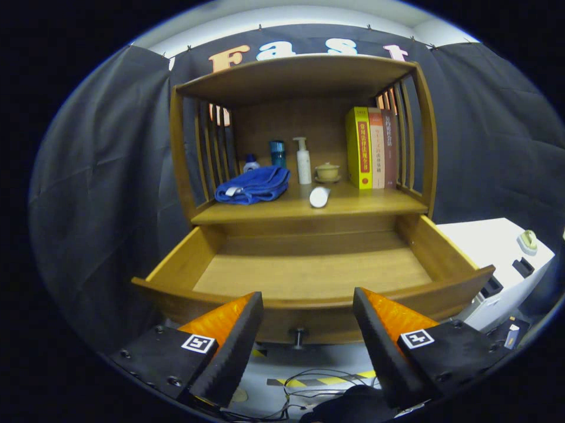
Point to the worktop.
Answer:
(372, 202)

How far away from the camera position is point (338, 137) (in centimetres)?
57.3

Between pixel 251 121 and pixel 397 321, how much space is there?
27.20 inches

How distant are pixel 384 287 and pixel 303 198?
0.32 m

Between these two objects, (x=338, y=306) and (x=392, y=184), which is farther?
(x=392, y=184)

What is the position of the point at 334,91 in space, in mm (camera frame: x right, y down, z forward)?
(143, -429, 467)

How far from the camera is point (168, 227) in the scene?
36.03 inches

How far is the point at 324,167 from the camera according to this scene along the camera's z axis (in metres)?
0.60

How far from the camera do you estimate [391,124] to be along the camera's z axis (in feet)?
1.40

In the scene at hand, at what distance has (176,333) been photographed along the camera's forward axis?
67 millimetres

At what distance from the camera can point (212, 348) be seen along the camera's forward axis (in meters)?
0.06

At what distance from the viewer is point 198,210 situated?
47.3cm

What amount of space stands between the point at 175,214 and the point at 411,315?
3.693 feet

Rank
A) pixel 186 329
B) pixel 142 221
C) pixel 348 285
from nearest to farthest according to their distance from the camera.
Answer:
pixel 186 329 < pixel 348 285 < pixel 142 221

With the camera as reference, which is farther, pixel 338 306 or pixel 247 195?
pixel 247 195

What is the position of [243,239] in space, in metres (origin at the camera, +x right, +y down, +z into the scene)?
(-0.114, 0.094, 0.551)

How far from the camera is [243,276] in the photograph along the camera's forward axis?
414 millimetres

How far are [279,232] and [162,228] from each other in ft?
2.36
